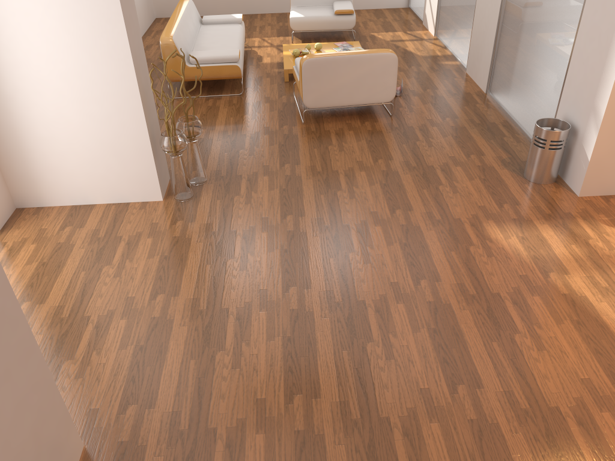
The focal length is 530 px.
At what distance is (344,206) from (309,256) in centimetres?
65

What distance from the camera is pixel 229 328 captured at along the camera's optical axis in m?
2.98

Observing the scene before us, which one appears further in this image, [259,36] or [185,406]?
[259,36]

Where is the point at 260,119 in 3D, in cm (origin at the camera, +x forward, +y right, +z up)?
(535, -47, 111)

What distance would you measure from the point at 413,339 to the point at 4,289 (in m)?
1.96

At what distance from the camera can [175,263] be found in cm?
347

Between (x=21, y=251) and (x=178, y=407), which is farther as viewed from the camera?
(x=21, y=251)

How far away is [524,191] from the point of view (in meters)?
4.09

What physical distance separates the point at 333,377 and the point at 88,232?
216cm

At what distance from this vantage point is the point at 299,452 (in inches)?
92.5

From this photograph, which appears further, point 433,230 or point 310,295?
point 433,230

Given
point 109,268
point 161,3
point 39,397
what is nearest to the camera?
point 39,397

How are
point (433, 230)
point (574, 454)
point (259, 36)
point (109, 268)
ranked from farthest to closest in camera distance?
point (259, 36) → point (433, 230) → point (109, 268) → point (574, 454)

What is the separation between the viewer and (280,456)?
7.66 feet

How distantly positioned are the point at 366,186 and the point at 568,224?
4.84ft

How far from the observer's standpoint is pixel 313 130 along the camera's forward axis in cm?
511

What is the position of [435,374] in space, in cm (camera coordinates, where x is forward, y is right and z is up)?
(268, 64, -73)

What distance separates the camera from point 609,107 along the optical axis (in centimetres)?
360

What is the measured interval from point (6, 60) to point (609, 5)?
3962 mm

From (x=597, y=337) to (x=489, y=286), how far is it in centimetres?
62

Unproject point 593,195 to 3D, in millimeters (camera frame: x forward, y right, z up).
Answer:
(4004, 2147, 264)

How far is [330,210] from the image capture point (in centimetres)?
394

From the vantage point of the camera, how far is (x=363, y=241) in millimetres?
3622
